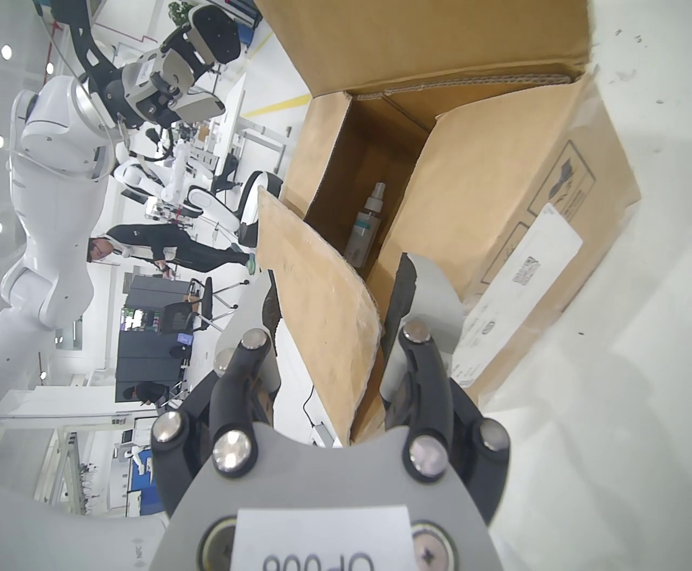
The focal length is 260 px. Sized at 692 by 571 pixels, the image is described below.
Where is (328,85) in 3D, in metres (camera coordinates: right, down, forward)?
(-0.006, -0.198, 0.259)

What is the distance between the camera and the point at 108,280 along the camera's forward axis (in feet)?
17.02

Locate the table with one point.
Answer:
(622, 325)

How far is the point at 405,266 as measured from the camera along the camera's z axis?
113 millimetres

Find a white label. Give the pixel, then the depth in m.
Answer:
(533, 254), 0.134 m

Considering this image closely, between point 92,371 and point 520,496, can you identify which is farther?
point 92,371

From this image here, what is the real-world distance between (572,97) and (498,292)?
0.309ft

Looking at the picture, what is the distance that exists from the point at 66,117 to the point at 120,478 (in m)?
6.73

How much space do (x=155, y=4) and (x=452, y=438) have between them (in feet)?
25.21

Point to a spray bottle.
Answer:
(364, 226)

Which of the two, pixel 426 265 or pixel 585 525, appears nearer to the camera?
pixel 426 265

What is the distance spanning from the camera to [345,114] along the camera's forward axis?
0.763 feet

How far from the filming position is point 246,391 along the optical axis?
0.07m

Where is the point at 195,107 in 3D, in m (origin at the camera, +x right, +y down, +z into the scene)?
(-0.130, -0.158, 0.233)

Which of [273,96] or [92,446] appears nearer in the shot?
[273,96]

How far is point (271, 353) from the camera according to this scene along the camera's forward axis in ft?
0.27

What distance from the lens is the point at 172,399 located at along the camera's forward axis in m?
4.65

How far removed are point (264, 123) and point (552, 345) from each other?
3979 millimetres

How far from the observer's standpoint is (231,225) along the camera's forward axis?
228.9 centimetres

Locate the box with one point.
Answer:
(487, 163)

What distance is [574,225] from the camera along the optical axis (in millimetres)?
136
